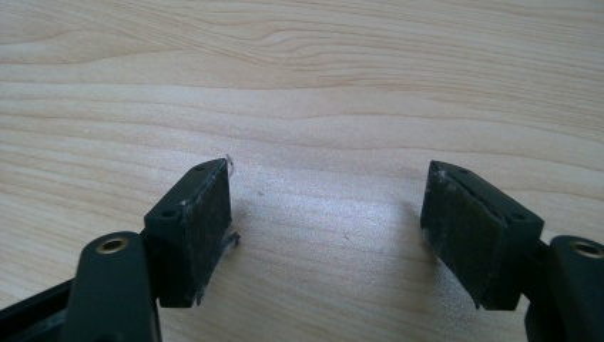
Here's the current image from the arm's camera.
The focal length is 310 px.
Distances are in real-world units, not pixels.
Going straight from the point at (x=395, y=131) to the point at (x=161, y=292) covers 9.5 centimetres.
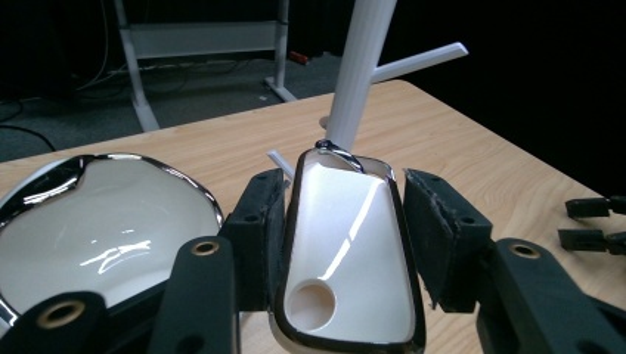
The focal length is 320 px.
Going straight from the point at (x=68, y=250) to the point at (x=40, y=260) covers 1.9 centimetres.
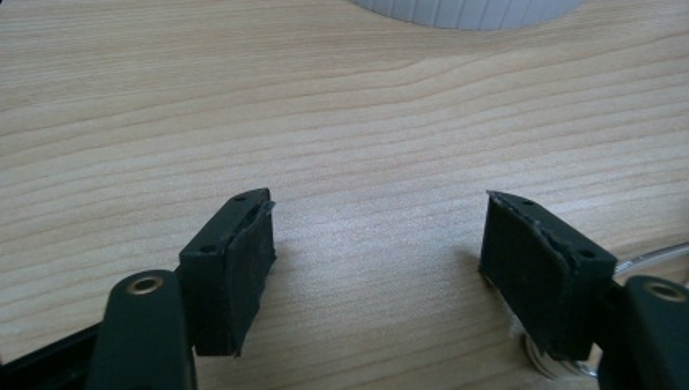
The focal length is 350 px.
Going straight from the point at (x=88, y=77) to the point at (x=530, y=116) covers 18.0 centimetres.
